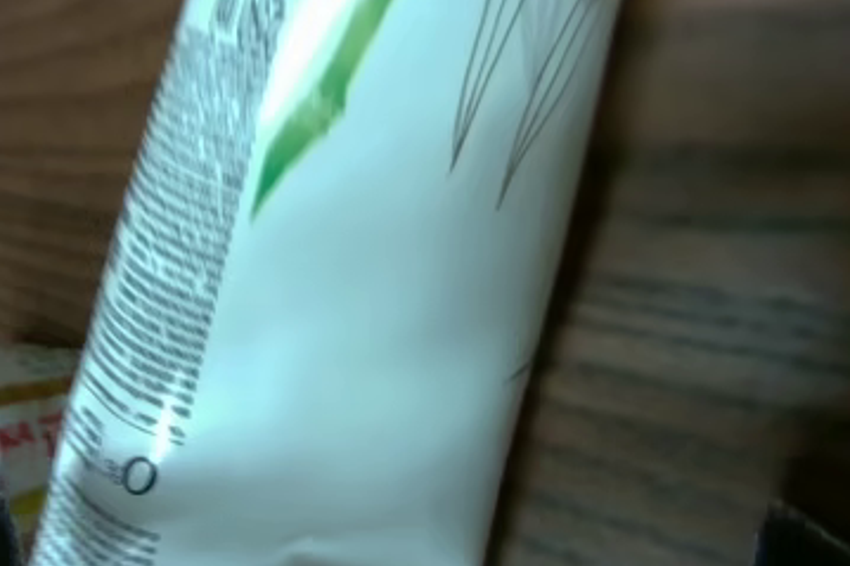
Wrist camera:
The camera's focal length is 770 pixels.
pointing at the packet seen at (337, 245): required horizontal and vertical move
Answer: Move the gripper 0.005 metres to the left and 0.035 metres up.
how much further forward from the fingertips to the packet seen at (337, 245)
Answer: Roughly 0.009 metres.
